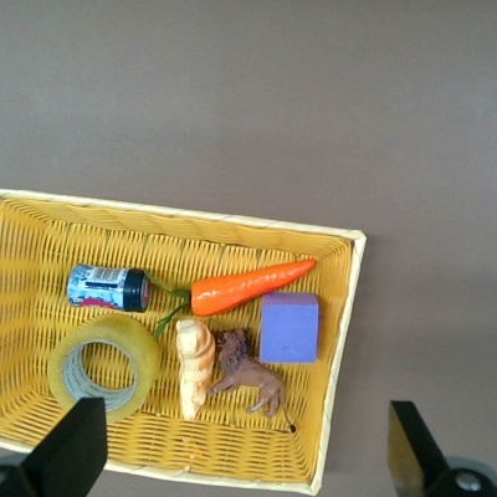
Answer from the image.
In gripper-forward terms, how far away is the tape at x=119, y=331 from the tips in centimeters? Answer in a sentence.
Only counting the approach direction, the tape at x=119, y=331 is forward of the fingertip plane by 35.1 cm.
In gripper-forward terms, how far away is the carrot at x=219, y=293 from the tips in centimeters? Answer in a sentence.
Only counting the approach direction, the carrot at x=219, y=293 is forward of the fingertip plane by 36.0 cm.
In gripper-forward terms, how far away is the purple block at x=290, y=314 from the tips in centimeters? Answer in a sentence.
Only counting the approach direction, the purple block at x=290, y=314 is forward of the fingertip plane by 33.3 cm.
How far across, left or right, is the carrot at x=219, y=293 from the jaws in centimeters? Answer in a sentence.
The lateral offset of the carrot at x=219, y=293 from the gripper fingertips is 5.6 cm to the left.
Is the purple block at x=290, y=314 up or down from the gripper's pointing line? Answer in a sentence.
To aim directly at the purple block at x=290, y=314, the end effector must shift, in its own frame, down.
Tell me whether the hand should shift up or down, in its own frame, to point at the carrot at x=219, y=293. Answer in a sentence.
In the gripper's frame, the vertical direction toward the carrot at x=219, y=293 is down.
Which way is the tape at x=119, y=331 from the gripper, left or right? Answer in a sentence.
To bring the tool in line with the tape at x=119, y=331, nudge it left.
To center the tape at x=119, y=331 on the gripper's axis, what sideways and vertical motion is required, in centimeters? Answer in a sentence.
The alignment correction needed for the tape at x=119, y=331 in the gripper's frame is 16.4 cm to the left and 8.4 cm down.
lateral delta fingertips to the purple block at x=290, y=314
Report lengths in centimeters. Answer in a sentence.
For the fingers to line up with the purple block at x=290, y=314, the hand should shift 2.0 cm to the right.
